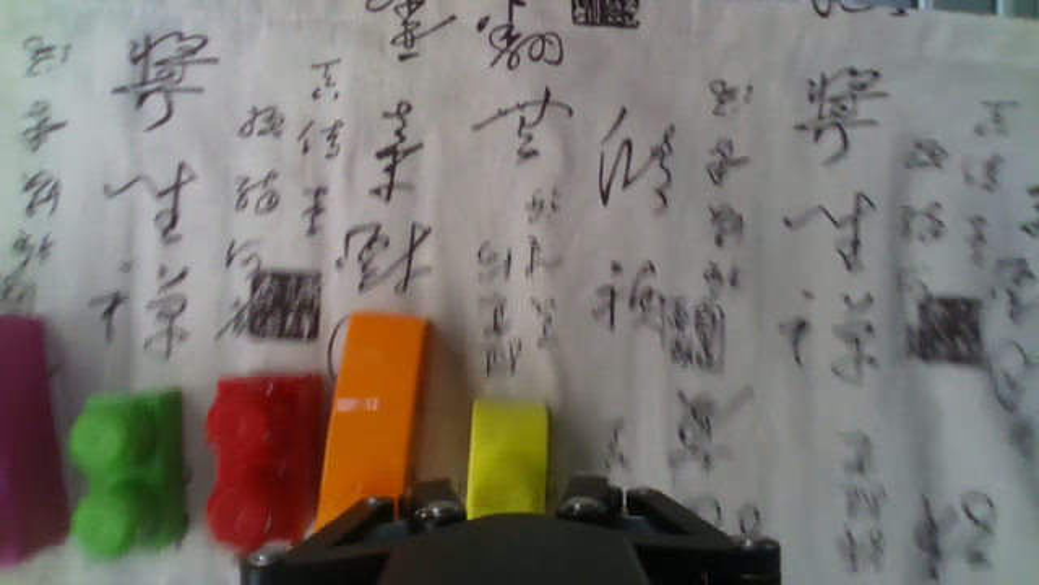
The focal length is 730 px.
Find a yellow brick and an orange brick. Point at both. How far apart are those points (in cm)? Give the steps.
Yellow brick: pixel (508, 459), depth: about 28.2 cm
Orange brick: pixel (374, 415), depth: about 29.0 cm
Gap in the image plane: about 5.6 cm
Depth gap = 29.0 - 28.2 = 0.8 cm
Distance = sqrt(gap in the image plane^2 + depth gap^2) = sqrt(5.6^2 + 0.8^2) = 5.7 cm
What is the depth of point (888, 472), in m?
0.334
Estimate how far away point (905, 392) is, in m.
0.336
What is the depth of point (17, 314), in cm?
31.8
